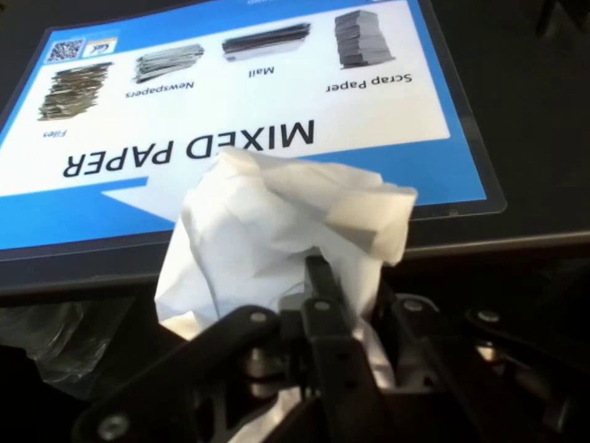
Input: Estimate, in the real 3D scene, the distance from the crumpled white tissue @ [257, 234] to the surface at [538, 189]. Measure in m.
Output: It comes to 0.123m.
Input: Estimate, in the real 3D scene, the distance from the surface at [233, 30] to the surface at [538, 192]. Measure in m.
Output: It comes to 0.220m.
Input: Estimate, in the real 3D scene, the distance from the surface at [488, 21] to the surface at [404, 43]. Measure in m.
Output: It comes to 0.049m.
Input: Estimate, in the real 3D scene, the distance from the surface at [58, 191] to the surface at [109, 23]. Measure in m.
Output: It comes to 0.181m.
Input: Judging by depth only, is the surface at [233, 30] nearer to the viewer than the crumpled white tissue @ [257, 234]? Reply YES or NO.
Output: NO
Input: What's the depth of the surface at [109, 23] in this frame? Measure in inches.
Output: Estimated at 13.9in.
